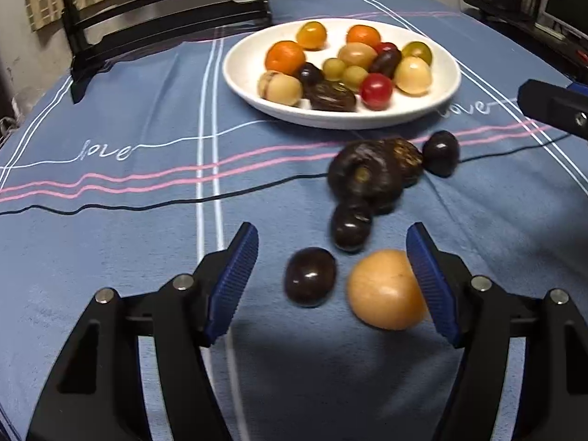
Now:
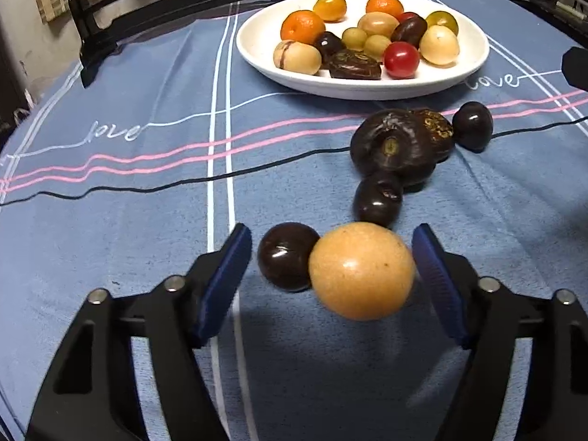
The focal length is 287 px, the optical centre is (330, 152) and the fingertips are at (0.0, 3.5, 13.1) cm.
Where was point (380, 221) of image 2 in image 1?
[352, 241]
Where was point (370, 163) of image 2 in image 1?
[344, 189]
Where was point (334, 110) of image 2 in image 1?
[313, 138]
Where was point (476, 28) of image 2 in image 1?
[450, 57]
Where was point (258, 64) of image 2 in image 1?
[243, 93]
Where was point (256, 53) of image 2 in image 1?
[241, 81]
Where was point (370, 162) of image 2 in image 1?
[344, 188]
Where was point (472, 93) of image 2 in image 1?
[443, 121]
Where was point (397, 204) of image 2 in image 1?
[368, 226]
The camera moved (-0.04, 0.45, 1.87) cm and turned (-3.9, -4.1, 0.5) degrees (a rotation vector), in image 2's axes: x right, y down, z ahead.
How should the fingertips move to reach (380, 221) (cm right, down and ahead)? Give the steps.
Match in image 1: (352, 241)
Lens distortion: small
Corrected for the turn = (352, 241) rotated by (3.9, 4.1, -0.5) degrees = (373, 220)
Disparity in x = 373 − 380 = -7 px, too small to triangulate
Depth by eye ≈ 13.3 cm
Right of the camera = (x − centre x) × depth ÷ focal length = (380 − 330) × 13.3 ÷ 287 = 2.3 cm
Down from the camera = (y − centre y) × depth ÷ focal length = (221 − 152) × 13.3 ÷ 287 = 3.2 cm
From the fingertips = (right, down, depth) − fingertips = (2.3, 3.2, 13.3) − (0.0, 3.5, 13.1) = (2.3, -0.3, 0.2) cm
If I closed now, would that point be between the fingertips? maybe
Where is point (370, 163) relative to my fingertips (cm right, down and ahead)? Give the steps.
Match in image 1: (344, 189)
Lens distortion: small
Corrected for the turn = (344, 189) rotated by (3.9, 4.1, -0.5) degrees = (365, 169)
Disparity in y = 169 − 163 = 6 px, too small to triangulate
Depth by eye ≈ 15.7 cm
Right of the camera = (x − centre x) × depth ÷ focal length = (370 − 330) × 15.7 ÷ 287 = 2.2 cm
Down from the camera = (y − centre y) × depth ÷ focal length = (163 − 152) × 15.7 ÷ 287 = 0.6 cm
From the fingertips = (right, down, depth) − fingertips = (2.2, 0.6, 15.7) − (0.0, 3.5, 13.1) = (2.2, -2.9, 2.6) cm
If I closed now, would that point be between the fingertips? no
